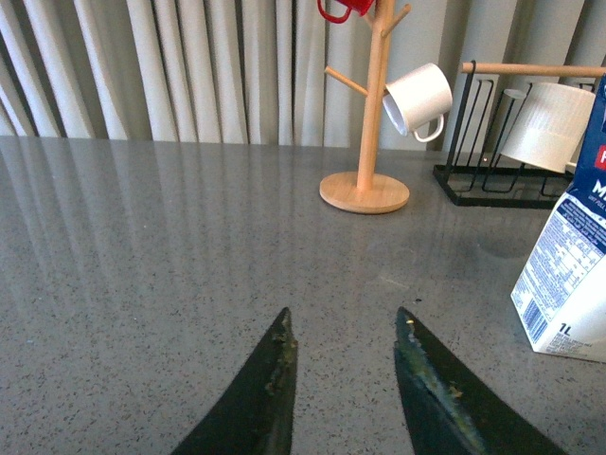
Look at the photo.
the depth at the wooden stand, in millimetres? A rough figure will do. Answer in JSON.
=> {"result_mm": 495}
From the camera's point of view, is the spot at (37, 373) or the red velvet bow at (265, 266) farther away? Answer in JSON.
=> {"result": null}
Camera-wise, the spot at (55, 386) or the small cup at (418, 100), which is closer? Answer in JSON.
=> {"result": "spot at (55, 386)"}
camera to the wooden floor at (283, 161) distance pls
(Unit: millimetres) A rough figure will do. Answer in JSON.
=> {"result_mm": null}
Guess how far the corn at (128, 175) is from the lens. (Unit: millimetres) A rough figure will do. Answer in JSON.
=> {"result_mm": null}
